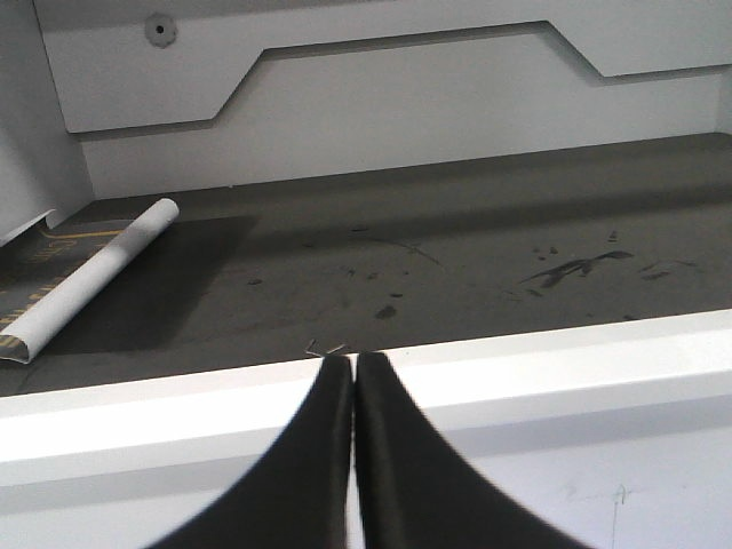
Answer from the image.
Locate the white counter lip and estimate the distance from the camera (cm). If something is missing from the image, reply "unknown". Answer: [515, 366], 37 cm
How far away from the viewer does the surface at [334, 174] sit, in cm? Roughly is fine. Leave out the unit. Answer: 109
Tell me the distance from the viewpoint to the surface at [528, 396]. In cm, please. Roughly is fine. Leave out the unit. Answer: 35
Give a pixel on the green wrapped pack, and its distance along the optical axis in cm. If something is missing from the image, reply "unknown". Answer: unknown
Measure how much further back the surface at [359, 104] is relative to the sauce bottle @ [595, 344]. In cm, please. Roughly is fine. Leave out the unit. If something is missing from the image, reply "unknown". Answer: unknown
